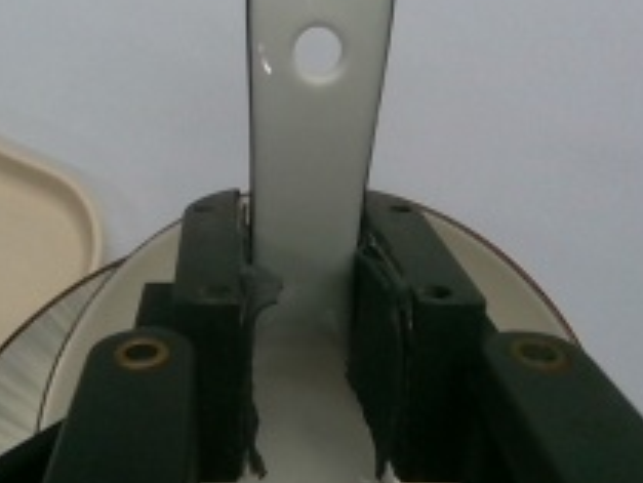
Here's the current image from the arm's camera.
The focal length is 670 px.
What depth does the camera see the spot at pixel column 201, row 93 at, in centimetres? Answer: 25.6
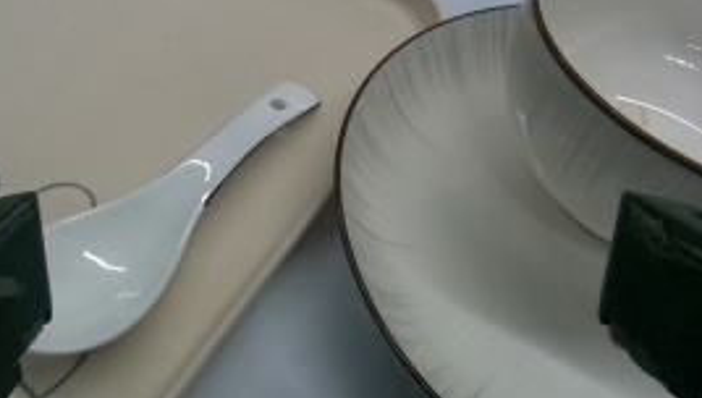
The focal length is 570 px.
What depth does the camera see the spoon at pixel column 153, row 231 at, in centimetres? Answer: 17.5
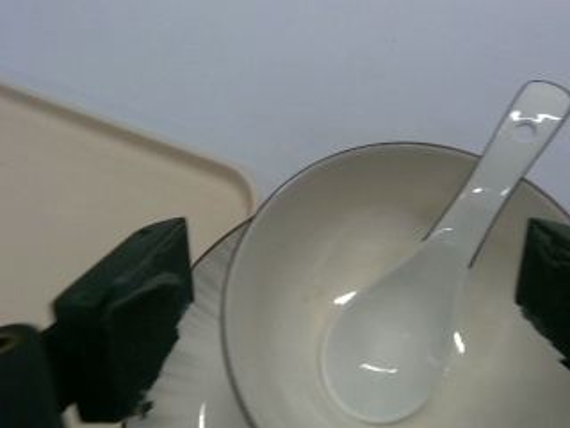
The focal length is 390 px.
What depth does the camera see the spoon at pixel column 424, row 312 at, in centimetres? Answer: 15.3
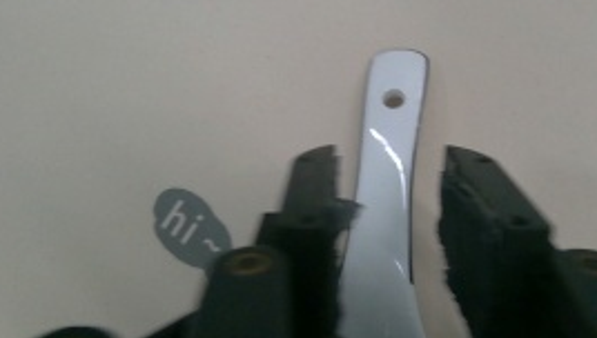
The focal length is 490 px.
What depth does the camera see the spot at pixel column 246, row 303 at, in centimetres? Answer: 6.3
